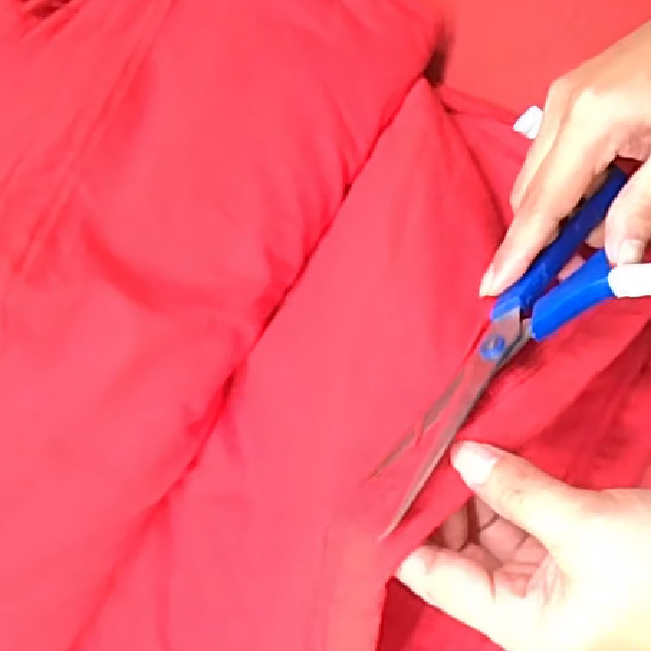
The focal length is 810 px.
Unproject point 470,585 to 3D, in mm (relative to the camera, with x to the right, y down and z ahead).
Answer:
(48, 84, 270)

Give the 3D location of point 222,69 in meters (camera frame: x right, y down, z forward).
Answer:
(-0.049, -0.123, 0.389)

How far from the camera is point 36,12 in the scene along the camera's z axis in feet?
1.28

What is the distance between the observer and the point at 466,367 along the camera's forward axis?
0.998ft

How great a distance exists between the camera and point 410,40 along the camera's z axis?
1.310ft

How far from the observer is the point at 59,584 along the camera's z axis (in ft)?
1.31

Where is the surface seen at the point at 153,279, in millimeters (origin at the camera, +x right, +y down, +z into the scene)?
(-73, -22, 369)

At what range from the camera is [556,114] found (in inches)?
11.86

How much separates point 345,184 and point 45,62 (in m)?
0.15

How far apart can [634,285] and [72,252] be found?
23.5cm

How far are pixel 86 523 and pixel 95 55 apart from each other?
0.699 ft

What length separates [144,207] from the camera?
1.230 feet

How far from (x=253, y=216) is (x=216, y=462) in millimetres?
121

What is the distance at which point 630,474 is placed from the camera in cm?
38.8

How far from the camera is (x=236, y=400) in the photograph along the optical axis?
412mm

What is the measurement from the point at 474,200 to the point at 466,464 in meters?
0.12

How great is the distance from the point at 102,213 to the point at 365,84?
137 mm

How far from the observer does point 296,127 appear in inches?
15.31
